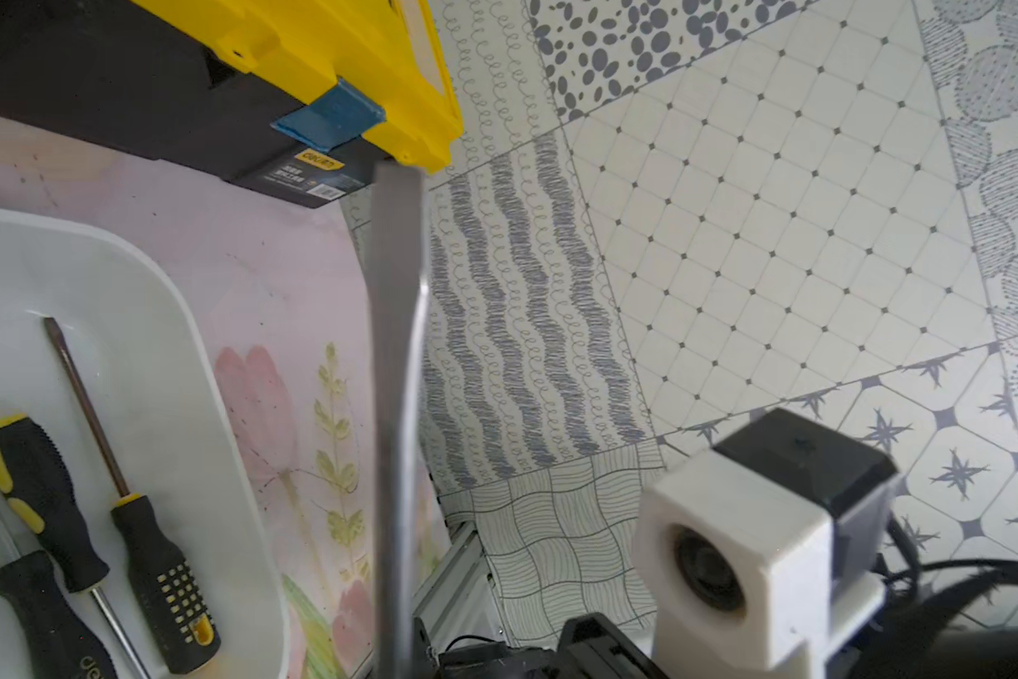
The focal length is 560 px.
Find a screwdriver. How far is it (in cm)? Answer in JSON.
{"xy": [168, 594], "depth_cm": 29.6}
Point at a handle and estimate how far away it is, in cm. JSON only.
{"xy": [29, 473], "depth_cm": 25.1}
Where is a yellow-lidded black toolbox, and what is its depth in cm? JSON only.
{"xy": [228, 44], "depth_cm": 28.3}
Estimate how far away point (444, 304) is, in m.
0.730
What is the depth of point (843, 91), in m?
0.559
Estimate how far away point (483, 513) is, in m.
0.766
